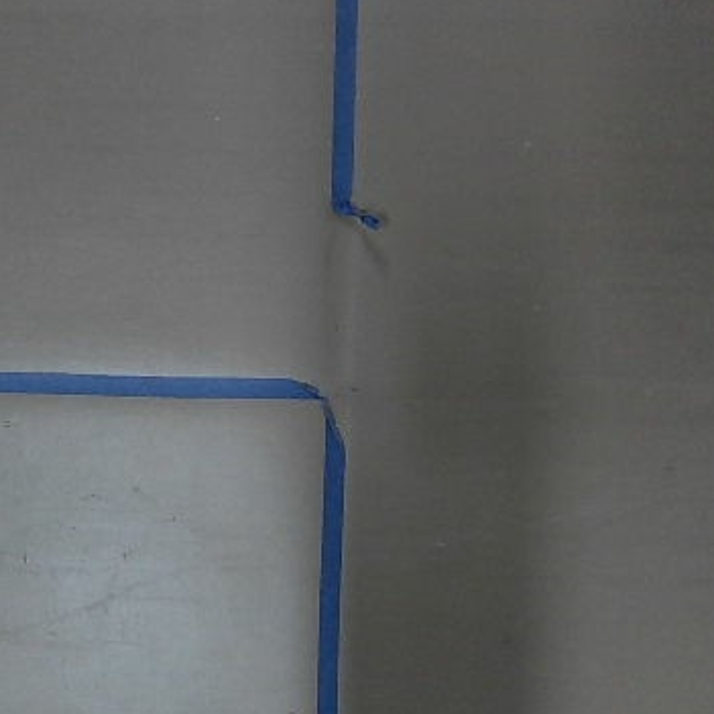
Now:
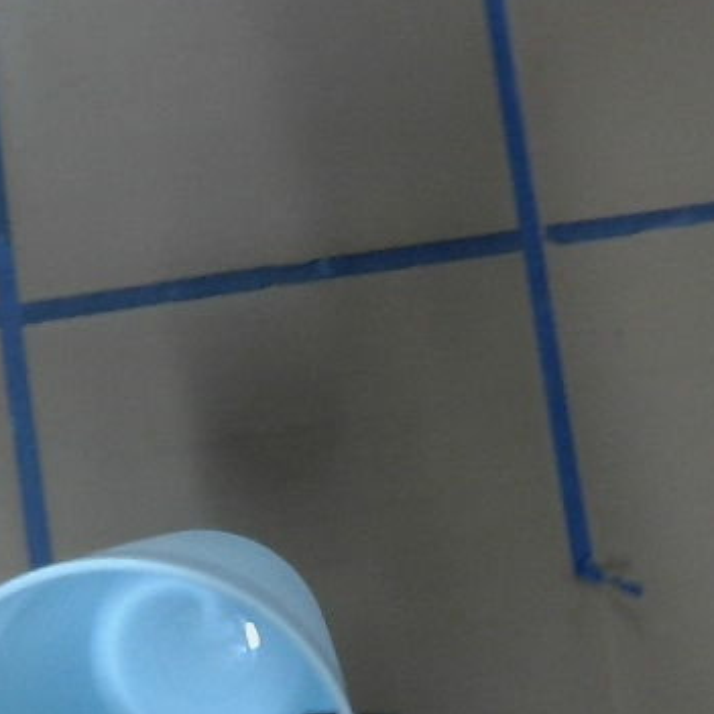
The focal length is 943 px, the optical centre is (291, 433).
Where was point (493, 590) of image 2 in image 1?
[246, 210]
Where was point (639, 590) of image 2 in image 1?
[388, 238]
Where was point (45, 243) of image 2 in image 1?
out of view
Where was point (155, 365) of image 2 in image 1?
out of view
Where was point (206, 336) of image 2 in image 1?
out of view
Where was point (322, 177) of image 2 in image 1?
out of view
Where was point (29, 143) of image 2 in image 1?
out of view
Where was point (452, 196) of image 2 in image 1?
out of view
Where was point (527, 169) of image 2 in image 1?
out of view
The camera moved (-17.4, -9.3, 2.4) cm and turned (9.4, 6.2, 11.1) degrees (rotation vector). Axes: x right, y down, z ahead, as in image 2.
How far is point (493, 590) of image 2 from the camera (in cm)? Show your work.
Match in image 1: (246, 210)
Lens distortion: small
Corrected for the turn = (246, 210) rotated by (-9.4, -6.2, -11.1) degrees = (118, 388)
Disparity in x = 118 - 493 = -375 px
Pixels from centre = 118 - 291 = -173 px
Depth = (focal length * move right - pixels from centre * move ahead) / disparity = (943 * (-17.4) - (-173) * 2.4) / (-375) = (-16408.2 - (-415.2)) / (-375) = -15993 / (-375) = 42.6 cm
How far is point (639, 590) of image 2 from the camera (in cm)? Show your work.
Match in image 1: (388, 238)
Lens distortion: small
Corrected for the turn = (388, 238) rotated by (-9.4, -6.2, -11.1) degrees = (261, 390)
Disparity in x = 261 - 639 = -378 px
Pixels from centre = 261 - 291 = -30 px
Depth = (focal length * move right - pixels from centre * move ahead) / disparity = (943 * (-17.4) - (-30) * 2.4) / (-378) = (-16408.2 - (-72)) / (-378) = -16336.2 / (-378) = 43.2 cm
